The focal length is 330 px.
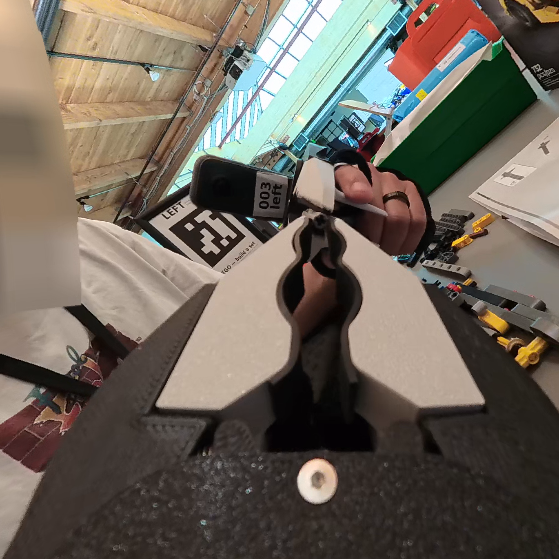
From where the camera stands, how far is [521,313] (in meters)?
0.19

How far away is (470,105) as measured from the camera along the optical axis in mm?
451

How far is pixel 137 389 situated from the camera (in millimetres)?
74

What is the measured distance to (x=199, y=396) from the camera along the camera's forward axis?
7.0 cm

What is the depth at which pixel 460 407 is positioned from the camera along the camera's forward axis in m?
0.06

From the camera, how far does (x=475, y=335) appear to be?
0.244 ft

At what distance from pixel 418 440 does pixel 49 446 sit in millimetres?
356

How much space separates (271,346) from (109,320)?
380 millimetres

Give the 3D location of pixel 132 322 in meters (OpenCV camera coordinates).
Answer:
(-0.169, 0.048, 0.422)

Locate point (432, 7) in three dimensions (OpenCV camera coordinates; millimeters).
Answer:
(632, -1126, 1201)

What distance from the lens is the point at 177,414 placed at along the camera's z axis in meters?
0.07

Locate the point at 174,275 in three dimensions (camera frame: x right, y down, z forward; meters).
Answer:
(-0.146, -0.009, 0.501)

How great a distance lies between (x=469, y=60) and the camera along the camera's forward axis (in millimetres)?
440

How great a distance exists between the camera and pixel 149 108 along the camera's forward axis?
15.787 ft

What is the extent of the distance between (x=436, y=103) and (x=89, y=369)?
0.58 metres
